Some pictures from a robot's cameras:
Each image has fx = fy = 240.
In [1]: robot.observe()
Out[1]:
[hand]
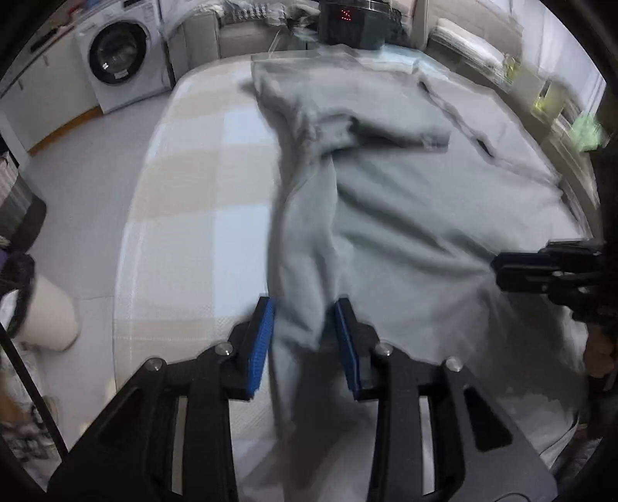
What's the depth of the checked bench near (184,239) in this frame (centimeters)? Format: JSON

{"result_cm": 16.1}

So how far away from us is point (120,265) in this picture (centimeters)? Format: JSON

{"result_cm": 14.6}

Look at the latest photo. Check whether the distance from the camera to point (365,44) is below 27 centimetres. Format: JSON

{"result": false}

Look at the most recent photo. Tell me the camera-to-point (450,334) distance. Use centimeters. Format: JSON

{"result_cm": 13.4}

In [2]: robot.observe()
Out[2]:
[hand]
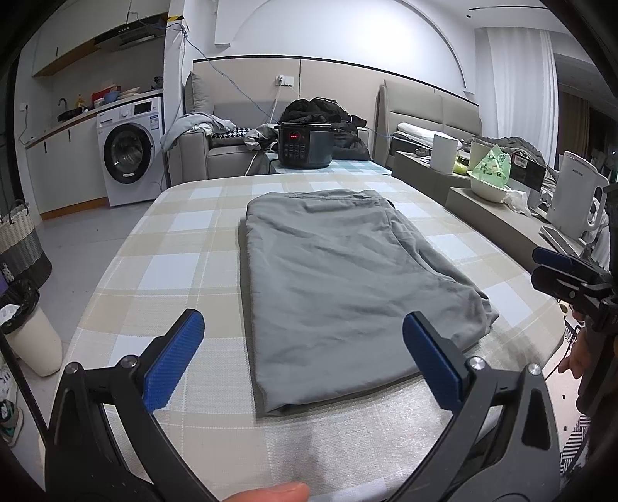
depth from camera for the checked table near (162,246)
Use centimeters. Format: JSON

{"result_cm": 35.1}

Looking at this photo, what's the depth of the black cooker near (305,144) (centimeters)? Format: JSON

{"result_cm": 105.0}

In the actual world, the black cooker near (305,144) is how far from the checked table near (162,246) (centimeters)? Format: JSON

{"result_cm": 87.7}

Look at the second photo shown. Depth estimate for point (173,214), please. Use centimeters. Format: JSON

{"result_cm": 45.1}

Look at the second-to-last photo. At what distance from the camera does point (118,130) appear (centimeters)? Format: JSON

{"result_cm": 107.4}

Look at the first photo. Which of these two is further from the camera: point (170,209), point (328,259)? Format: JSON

{"result": "point (170,209)"}

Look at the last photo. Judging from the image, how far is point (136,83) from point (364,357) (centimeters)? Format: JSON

{"result_cm": 277.8}

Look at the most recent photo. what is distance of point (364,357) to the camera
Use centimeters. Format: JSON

{"result_cm": 18.2}

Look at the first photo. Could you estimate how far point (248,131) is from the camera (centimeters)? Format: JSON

{"result_cm": 22.7}

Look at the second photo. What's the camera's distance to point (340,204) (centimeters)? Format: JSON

{"result_cm": 40.4}

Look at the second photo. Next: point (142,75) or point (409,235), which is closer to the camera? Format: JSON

{"result": "point (409,235)"}

